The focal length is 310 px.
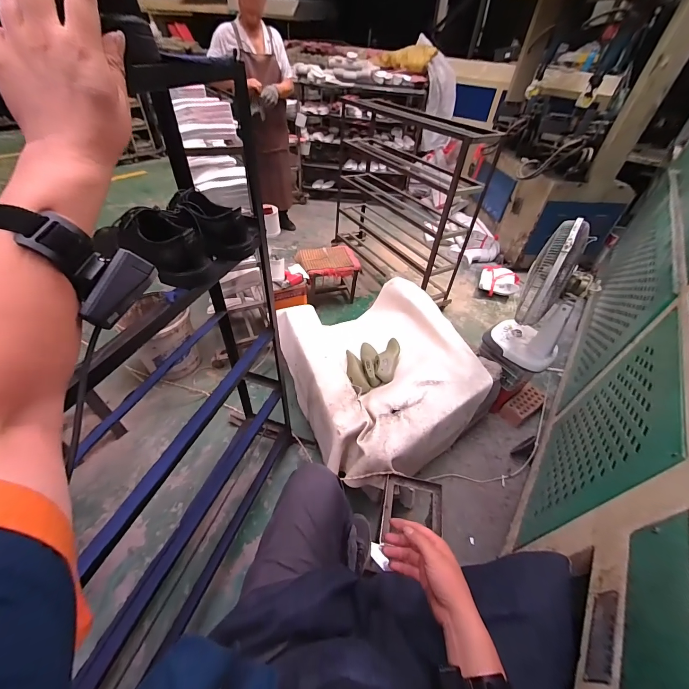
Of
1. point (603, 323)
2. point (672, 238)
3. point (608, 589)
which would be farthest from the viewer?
point (603, 323)

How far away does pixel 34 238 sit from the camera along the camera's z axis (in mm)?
230

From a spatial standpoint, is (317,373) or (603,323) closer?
(317,373)

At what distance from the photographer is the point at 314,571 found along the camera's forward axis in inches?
19.33

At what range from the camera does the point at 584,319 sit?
1.97 metres

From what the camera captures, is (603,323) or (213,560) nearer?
(213,560)

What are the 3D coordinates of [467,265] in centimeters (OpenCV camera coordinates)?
(101.4, -65.2, 256.6)

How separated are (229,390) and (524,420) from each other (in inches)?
56.80

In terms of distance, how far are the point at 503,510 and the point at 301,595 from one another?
3.755 ft

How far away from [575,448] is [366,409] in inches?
26.84

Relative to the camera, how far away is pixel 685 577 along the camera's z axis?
1.346 feet

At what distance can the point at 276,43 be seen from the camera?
6.638 ft

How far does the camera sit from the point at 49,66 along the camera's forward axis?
247 mm

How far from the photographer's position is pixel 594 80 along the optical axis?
192.7cm

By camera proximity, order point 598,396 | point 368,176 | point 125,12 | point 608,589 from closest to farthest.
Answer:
1. point 125,12
2. point 608,589
3. point 598,396
4. point 368,176

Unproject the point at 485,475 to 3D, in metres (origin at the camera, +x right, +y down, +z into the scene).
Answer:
(0.635, 0.588, 1.402)

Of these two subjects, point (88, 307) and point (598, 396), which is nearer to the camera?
point (88, 307)

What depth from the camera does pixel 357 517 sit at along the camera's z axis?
910mm

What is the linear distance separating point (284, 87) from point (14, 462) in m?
2.58

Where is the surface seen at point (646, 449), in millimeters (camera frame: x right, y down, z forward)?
(622, 216, 641)

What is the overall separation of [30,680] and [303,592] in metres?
0.39

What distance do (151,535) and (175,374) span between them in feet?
2.41

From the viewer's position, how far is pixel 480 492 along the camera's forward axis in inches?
52.97
